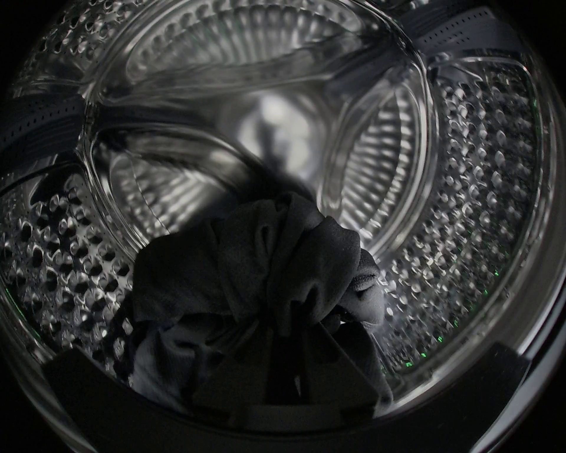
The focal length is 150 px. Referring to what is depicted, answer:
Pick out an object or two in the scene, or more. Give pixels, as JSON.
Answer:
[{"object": "dark garment", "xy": [265, 259]}, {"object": "steel drum", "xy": [472, 177]}]

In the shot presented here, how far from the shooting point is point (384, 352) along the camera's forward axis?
0.748 feet

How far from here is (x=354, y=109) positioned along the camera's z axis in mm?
126

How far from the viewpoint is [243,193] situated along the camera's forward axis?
0.511 feet
